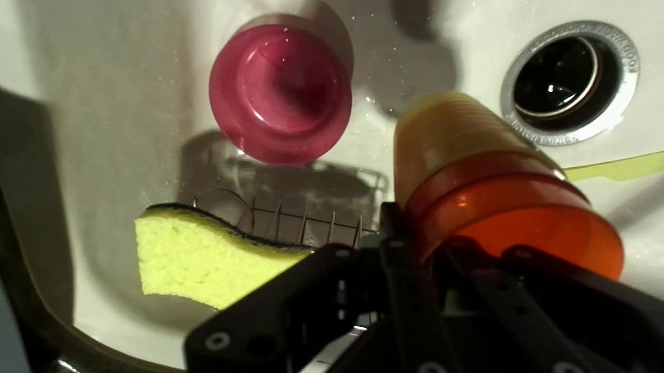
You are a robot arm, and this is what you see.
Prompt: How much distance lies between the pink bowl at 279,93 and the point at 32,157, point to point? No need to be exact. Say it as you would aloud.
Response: twenty centimetres

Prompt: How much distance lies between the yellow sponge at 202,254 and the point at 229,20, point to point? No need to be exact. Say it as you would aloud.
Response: twenty centimetres

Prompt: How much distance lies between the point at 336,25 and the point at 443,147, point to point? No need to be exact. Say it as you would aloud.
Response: twenty-two centimetres

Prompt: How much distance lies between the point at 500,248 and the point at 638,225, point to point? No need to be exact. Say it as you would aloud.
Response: thirty-six centimetres

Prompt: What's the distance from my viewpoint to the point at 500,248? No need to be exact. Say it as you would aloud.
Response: fourteen centimetres

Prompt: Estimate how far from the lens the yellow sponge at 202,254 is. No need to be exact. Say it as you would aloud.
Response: twenty-five centimetres

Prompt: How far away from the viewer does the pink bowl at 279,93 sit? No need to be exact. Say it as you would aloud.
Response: thirty-six centimetres

